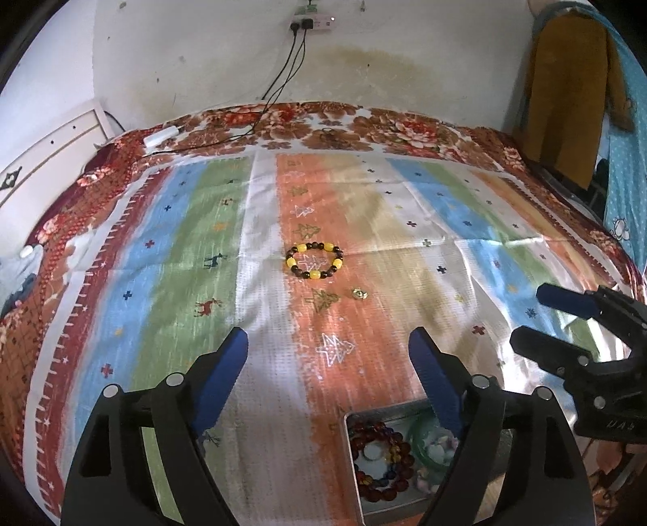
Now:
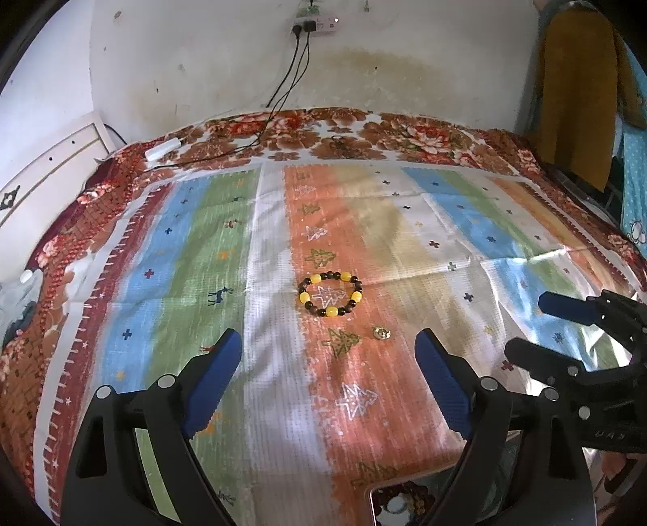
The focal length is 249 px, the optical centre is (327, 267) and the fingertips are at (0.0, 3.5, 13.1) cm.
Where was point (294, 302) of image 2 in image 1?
[282, 266]
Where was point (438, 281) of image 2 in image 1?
[413, 254]
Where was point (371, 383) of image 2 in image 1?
[348, 335]
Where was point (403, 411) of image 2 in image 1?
[378, 361]
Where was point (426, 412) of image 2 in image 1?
[400, 364]
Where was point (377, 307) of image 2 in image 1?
[355, 273]
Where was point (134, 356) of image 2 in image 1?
[132, 314]
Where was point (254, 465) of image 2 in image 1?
[239, 404]
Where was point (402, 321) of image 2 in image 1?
[378, 285]
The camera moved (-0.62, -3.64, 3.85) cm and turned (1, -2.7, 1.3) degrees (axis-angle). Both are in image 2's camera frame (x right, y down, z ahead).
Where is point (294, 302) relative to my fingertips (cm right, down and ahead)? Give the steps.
Same point in image 1: (282, 266)
Lens distortion: small
Corrected for the turn = (282, 266) rotated by (-1, 2.7, -1.3) degrees = (294, 271)
Parallax in y = 271 - 302 = -31 px
Pixels from centre = 271 - 267 = 4 px
Depth = (focal length * move down - pixels from centre * move ahead) / parallax = (249 * (-3.64) - 4 * 3.85) / (-31) = (-906.36 - 15.4) / (-31) = -921.76 / (-31) = 29.7 cm
Right of the camera = (x - centre x) * depth / focal length = (294 - 327) * 29.7 / 249 = -3.9 cm
Down from the camera = (y - centre y) * depth / focal length = (302 - 267) * 29.7 / 249 = 4.2 cm
From the fingertips = (right, down, depth) - fingertips = (-3.9, 4.2, 29.7) - (0.0, 3.5, 13.1) = (-3.9, 0.7, 16.6) cm
Would the fingertips close on that exact spot? no
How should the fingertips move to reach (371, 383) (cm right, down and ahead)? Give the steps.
Same point in image 1: (348, 335)
Lens distortion: too large to triangulate
Estimated depth ≈ 22.7 cm
Right of the camera ≈ 4.4 cm
Down from the camera ≈ 11.6 cm
From the fingertips = (right, down, depth) - fingertips = (4.4, 11.6, 22.7) - (0.0, 3.5, 13.1) = (4.4, 8.1, 9.6) cm
Would the fingertips close on that exact spot? no
